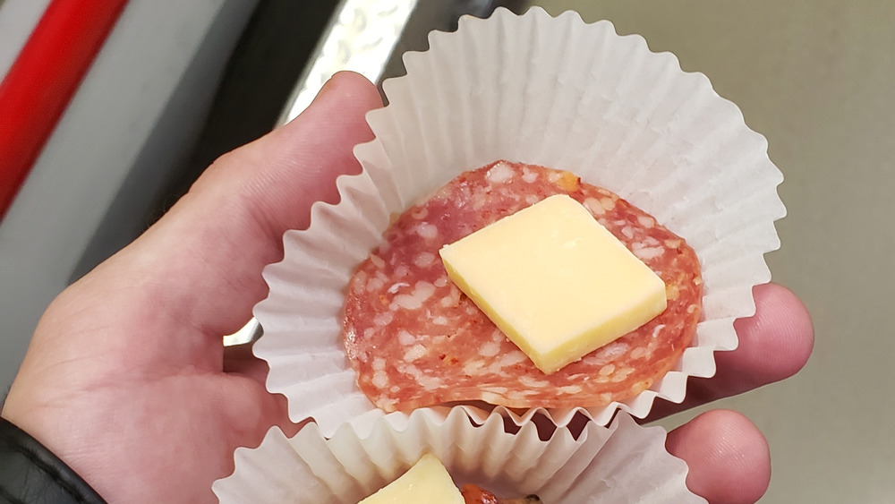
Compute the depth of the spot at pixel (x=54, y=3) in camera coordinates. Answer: Around 19.2 centimeters.
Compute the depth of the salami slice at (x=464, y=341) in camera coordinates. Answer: Around 17.0 centimeters.
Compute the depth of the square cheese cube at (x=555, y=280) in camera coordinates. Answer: Around 16.8 centimeters.
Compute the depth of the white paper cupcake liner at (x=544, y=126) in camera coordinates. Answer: Around 18.6 centimeters.
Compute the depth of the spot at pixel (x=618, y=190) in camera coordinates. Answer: Around 18.7 centimeters.
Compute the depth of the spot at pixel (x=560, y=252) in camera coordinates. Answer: Around 17.0 centimeters.
